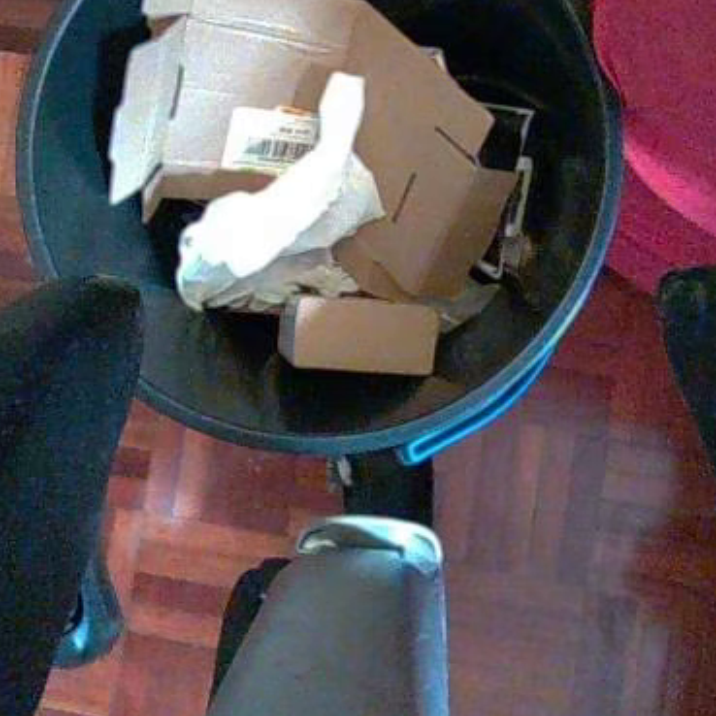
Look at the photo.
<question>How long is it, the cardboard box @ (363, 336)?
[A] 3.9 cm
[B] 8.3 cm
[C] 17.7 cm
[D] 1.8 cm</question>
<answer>B</answer>
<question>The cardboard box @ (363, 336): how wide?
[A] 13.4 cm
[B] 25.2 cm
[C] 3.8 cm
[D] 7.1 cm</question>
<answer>C</answer>
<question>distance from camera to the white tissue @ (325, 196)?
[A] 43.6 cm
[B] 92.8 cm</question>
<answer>A</answer>
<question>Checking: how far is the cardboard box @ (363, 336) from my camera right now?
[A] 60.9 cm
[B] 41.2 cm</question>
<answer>B</answer>
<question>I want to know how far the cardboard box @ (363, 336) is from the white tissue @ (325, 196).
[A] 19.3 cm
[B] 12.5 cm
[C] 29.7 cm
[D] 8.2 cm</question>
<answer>D</answer>
